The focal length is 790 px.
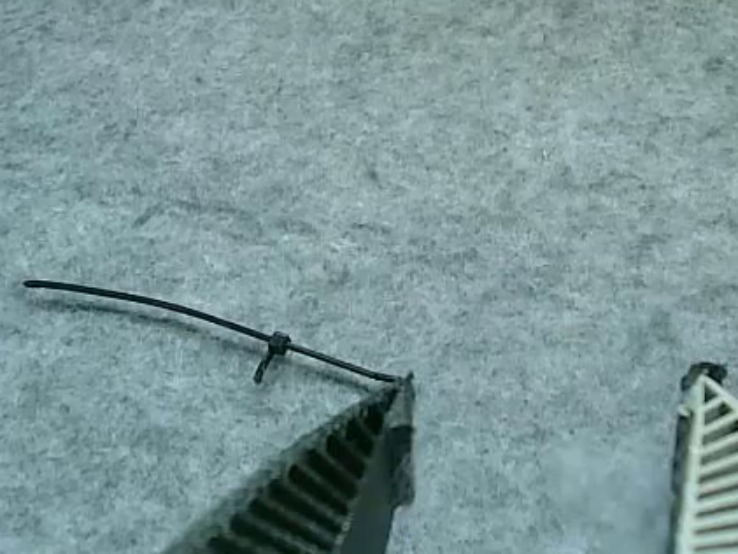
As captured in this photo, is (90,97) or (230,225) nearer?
(230,225)

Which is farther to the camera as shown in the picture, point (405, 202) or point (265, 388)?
point (405, 202)

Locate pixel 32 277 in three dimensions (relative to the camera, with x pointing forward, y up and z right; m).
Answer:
(0.233, 0.000, -0.094)

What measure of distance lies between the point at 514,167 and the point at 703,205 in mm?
54

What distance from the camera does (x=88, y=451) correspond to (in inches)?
8.05

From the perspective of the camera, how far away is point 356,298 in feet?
0.704

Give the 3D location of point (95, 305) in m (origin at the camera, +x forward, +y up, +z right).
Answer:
(0.226, -0.008, -0.075)

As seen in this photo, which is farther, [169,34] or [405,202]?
[169,34]

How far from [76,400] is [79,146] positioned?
86mm

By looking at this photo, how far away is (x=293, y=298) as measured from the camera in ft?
0.714

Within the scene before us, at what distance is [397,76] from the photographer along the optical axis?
0.252 metres

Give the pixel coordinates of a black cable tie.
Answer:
(279, 342)

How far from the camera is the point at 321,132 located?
24.5cm

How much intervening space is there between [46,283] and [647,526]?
16.9 cm

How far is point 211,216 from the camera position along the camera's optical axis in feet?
0.772

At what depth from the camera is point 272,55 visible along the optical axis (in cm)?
26.5

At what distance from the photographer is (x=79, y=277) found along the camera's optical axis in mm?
231

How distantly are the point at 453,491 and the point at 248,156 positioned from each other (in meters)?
0.120
